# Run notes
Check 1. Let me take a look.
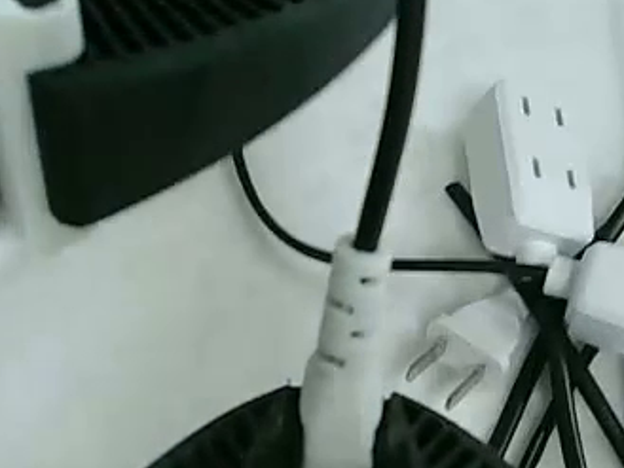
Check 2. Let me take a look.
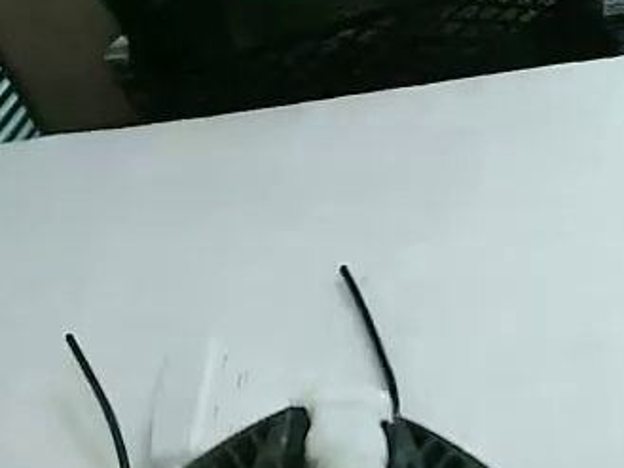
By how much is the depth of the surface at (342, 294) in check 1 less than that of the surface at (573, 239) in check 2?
0.215 metres.
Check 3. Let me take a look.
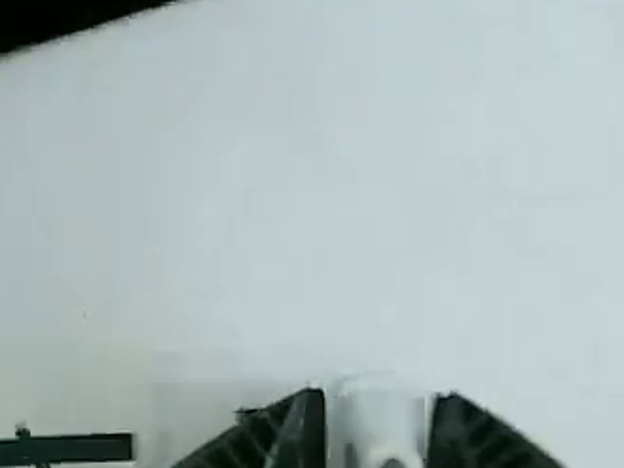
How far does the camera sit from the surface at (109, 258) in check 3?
Approx. 0.267 metres.
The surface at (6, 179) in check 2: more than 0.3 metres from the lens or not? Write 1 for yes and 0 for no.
1
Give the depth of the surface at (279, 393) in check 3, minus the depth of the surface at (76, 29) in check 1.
0.137 metres.
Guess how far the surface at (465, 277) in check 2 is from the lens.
Approx. 0.331 metres.
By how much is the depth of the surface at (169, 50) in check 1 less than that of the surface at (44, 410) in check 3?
0.149 metres.
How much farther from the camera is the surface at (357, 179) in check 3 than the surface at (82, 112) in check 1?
0.163 metres.
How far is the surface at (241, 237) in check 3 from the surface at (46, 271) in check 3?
Approx. 0.063 metres.
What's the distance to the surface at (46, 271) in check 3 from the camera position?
Approx. 0.271 metres.
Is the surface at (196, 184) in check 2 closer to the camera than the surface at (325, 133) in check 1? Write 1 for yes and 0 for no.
0
